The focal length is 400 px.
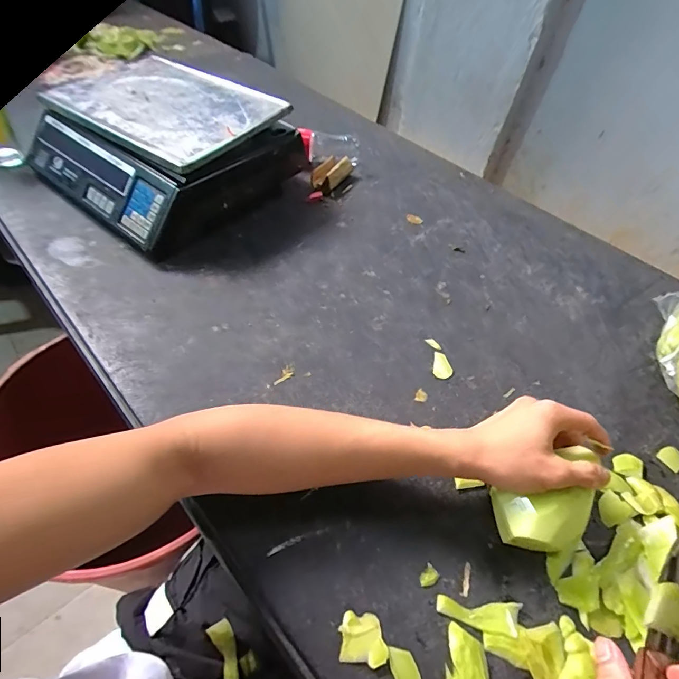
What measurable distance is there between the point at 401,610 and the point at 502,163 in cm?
141.1

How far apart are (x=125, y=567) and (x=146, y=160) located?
540 millimetres

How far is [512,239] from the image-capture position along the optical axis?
26.33 inches

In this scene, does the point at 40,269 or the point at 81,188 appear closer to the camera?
the point at 40,269

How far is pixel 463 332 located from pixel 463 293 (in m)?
0.079

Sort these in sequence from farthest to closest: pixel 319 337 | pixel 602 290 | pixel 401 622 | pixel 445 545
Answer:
pixel 602 290, pixel 319 337, pixel 445 545, pixel 401 622

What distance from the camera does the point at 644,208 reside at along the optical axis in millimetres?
1172

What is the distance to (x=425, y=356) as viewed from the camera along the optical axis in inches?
19.63

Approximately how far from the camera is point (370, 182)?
74.2 cm

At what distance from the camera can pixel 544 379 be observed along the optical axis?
49.2 centimetres

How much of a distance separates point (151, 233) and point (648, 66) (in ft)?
4.474

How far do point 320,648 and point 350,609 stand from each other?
34 mm

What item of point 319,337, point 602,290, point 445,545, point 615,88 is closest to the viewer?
point 445,545

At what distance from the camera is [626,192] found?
3.918 feet

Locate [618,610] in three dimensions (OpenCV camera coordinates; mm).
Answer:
(234, 227, 332)

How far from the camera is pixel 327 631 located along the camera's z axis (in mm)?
312

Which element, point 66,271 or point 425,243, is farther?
point 425,243

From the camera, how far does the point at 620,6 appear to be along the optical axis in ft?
3.406

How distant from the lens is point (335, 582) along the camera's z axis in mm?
335

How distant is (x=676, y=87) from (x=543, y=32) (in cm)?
38.8

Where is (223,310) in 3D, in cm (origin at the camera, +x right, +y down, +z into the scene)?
(-15.1, -3.8, 51.6)

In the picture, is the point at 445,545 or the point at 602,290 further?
the point at 602,290

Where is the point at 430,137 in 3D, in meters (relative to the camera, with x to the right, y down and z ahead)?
(0.315, -0.703, 1.377)
